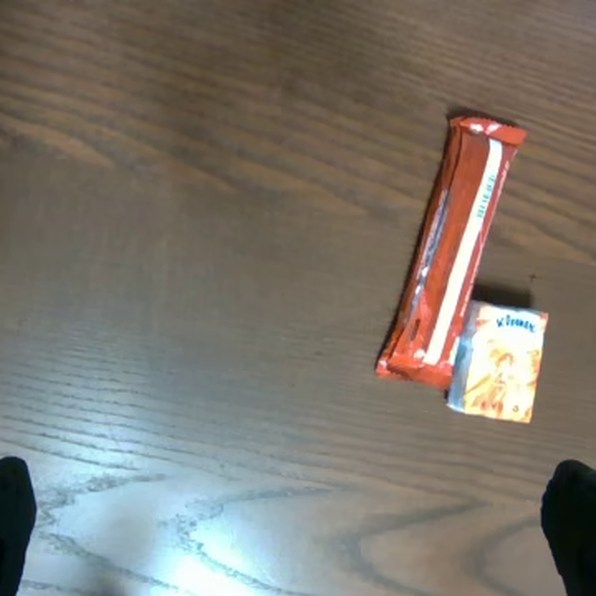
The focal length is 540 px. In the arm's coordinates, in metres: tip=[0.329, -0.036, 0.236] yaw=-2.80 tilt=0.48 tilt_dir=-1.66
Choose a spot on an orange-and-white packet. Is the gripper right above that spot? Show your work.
Orange-and-white packet: pixel (419, 350)
Where the gripper would land: (196, 344)
Gap right in the image ≈ 0.142 m
Gap up in the image ≈ -0.004 m
Image right, in the arm's axes = (cos(yaw), sin(yaw)) = (cos(-2.80), sin(-2.80)) = (-0.942, -0.335)
Image up, in the arm's axes = (-sin(yaw), cos(yaw)) = (0.335, -0.942)
Move = gap right × image right + gap up × image up = 0.142 × (-0.942, -0.335) + (-0.004) × (0.335, -0.942) = (-0.135, -0.044) m
New position = tip + move = (0.329, -0.036) + (-0.135, -0.044) = (0.194, -0.080) m
Length of the move = √((-0.135)² + (-0.044)²) = 0.142 m
Lined up (within 0.02 m)? 0.142 ≥ 0.02, so no
